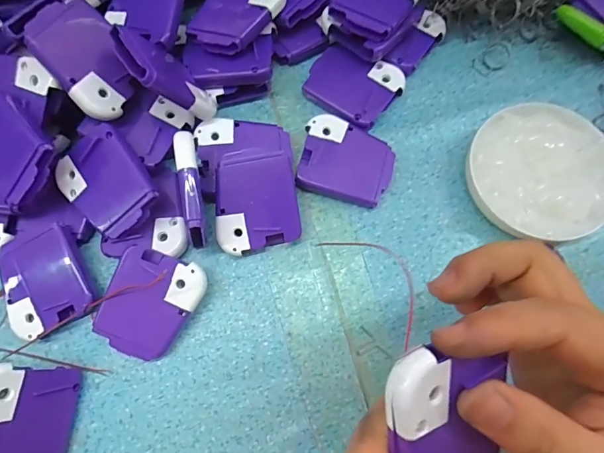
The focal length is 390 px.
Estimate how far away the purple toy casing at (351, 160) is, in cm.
26.3
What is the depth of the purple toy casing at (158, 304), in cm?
23.7
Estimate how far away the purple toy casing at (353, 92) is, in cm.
28.1
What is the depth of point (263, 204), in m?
0.242
